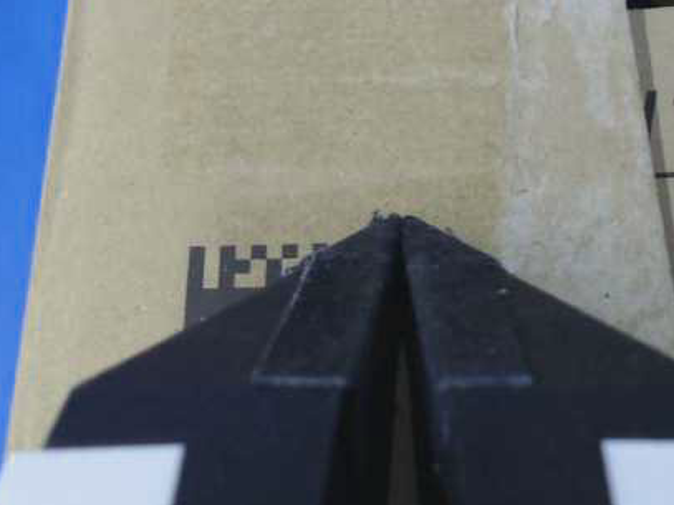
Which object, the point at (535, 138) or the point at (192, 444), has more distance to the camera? point at (535, 138)
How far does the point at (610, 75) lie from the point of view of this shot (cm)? 17.2
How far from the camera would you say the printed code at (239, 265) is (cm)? 16.1
